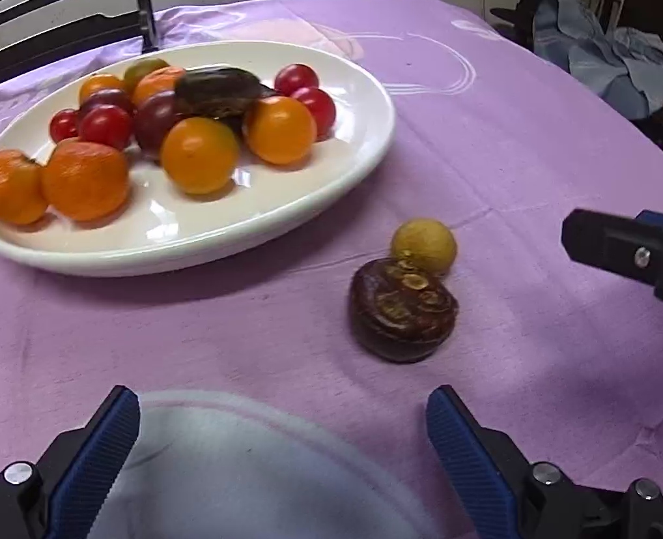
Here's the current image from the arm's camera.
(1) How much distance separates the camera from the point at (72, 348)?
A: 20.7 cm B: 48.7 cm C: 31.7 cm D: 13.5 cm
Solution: D: 13.5 cm
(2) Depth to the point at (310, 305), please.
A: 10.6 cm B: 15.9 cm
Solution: B: 15.9 cm
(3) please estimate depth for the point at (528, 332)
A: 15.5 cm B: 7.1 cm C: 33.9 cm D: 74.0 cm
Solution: A: 15.5 cm
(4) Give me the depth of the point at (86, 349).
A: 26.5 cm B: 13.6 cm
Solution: B: 13.6 cm
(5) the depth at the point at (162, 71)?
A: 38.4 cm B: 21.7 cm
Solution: B: 21.7 cm
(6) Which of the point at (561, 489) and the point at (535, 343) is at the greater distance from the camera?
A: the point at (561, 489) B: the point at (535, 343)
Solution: B: the point at (535, 343)
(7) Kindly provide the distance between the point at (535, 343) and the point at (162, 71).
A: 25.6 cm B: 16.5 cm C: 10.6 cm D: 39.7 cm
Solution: A: 25.6 cm
